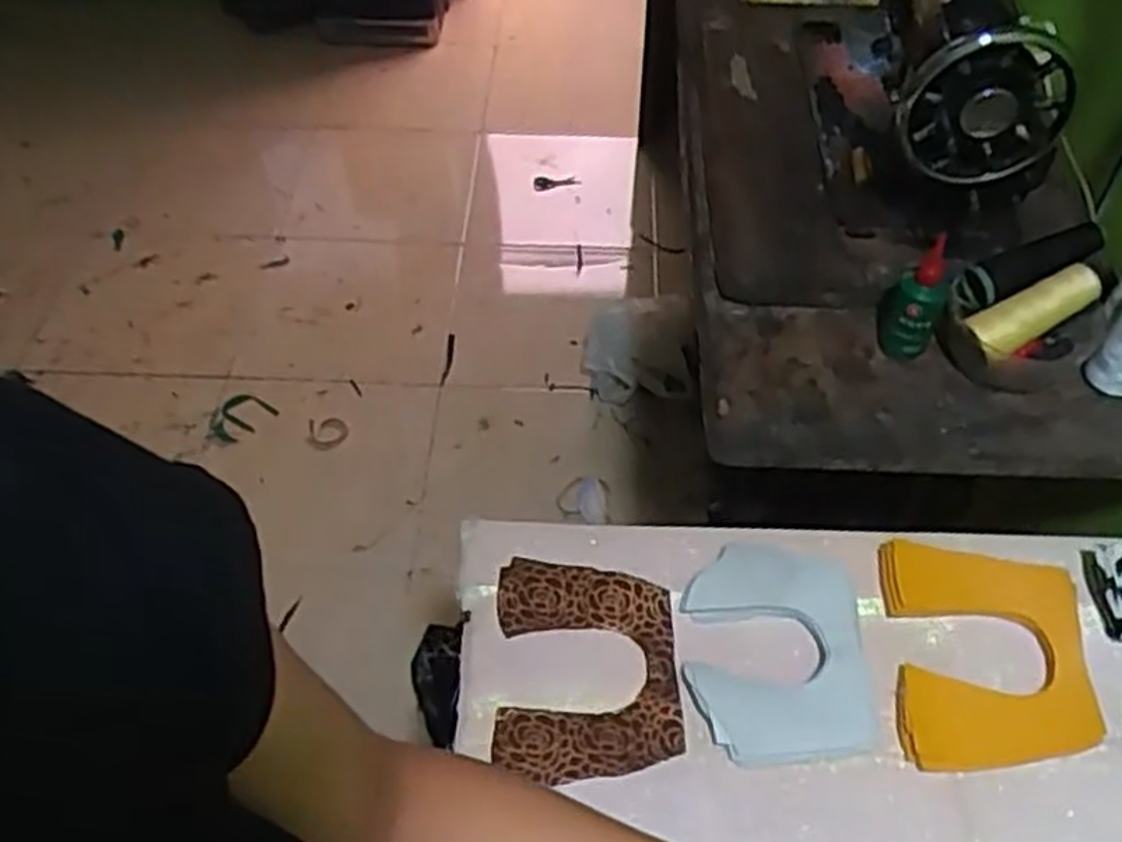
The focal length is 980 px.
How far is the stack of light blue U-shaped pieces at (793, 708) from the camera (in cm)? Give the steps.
Opposite edges: (765, 543), (765, 765)
Real size ≈ 14.8 cm
Apparent size = 765 − 543 = 222 px
Depth = focal length × real size ÷ apparent size = 980 × 14.8 ÷ 222 = 65.3 cm
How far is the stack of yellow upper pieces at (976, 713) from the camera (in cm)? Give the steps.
Opposite edges: (972, 552), (972, 771)
Real size ≈ 14.6 cm
Apparent size = 771 − 552 = 219 px
Depth = focal length × real size ÷ apparent size = 980 × 14.6 ÷ 219 = 65.3 cm
